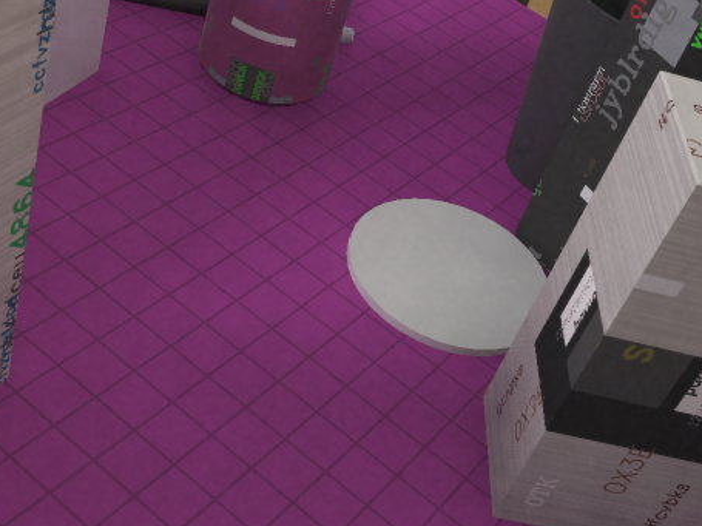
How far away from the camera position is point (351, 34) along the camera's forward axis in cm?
60.2

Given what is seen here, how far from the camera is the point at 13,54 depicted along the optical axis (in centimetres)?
28.6

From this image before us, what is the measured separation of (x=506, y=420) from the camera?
410mm

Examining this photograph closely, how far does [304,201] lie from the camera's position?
50.2 cm

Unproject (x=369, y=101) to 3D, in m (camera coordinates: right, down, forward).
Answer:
(0.010, -0.083, 0.576)

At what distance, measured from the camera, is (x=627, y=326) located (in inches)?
13.26

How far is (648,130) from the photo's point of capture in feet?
1.118

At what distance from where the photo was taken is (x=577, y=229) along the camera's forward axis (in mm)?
382

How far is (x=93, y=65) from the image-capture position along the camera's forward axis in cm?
52.3

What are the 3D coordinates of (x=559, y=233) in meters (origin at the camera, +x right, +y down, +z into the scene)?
(0.093, -0.013, 0.503)

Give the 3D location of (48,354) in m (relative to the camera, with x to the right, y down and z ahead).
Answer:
(-0.107, 0.032, 0.401)

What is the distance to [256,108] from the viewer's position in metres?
0.543
